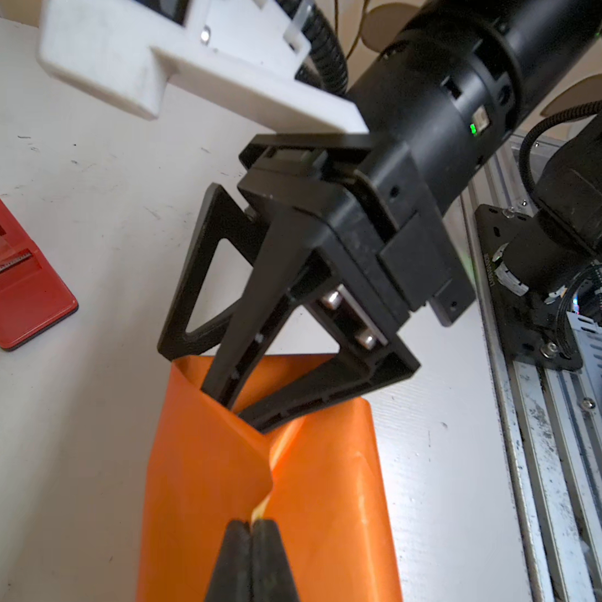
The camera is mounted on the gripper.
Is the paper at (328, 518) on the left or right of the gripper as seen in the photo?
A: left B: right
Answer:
B: right
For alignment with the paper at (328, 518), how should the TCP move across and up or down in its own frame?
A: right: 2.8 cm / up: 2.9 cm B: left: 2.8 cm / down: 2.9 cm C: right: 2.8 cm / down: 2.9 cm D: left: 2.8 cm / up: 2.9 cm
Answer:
C: right: 2.8 cm / down: 2.9 cm
